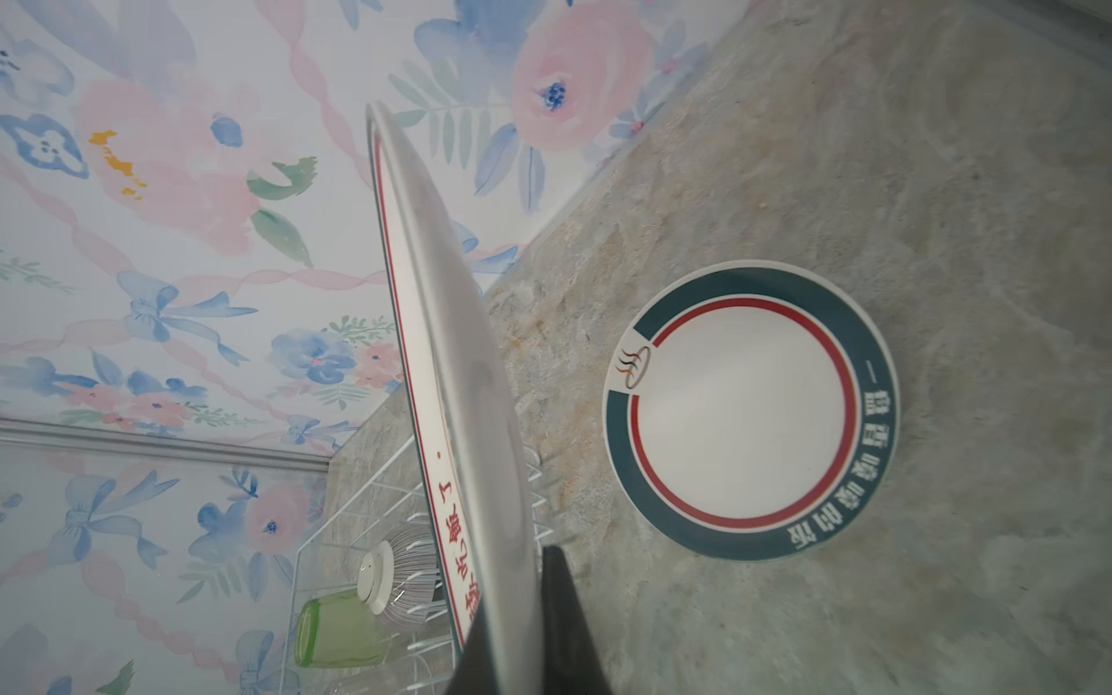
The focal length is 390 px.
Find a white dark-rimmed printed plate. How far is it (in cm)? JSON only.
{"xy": [750, 399], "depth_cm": 26.1}
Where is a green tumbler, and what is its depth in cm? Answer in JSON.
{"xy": [341, 633], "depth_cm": 44.7}
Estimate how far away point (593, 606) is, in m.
0.310
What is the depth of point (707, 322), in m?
0.286
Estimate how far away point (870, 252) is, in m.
0.231
